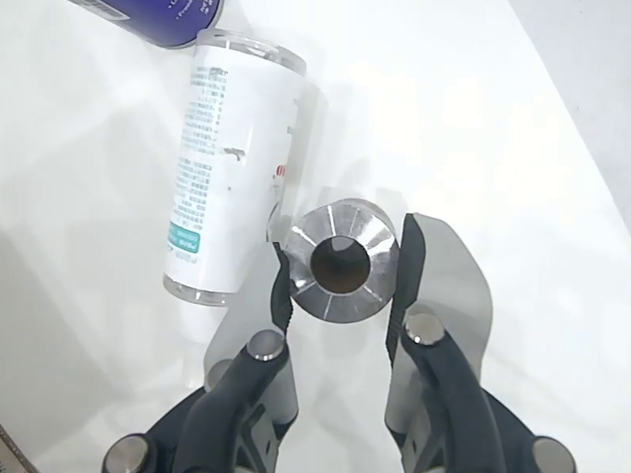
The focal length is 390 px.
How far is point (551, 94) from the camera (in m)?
0.151
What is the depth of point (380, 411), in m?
0.181
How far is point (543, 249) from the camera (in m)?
0.162
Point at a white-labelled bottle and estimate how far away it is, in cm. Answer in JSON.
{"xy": [230, 159], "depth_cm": 12.4}
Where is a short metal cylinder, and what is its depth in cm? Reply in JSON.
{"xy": [334, 244], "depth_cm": 11.5}
